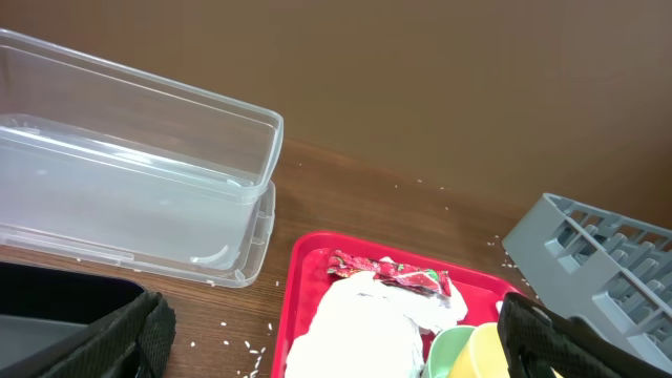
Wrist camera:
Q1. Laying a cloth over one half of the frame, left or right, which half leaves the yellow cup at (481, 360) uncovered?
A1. left

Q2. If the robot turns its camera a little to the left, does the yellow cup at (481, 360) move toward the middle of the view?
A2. no

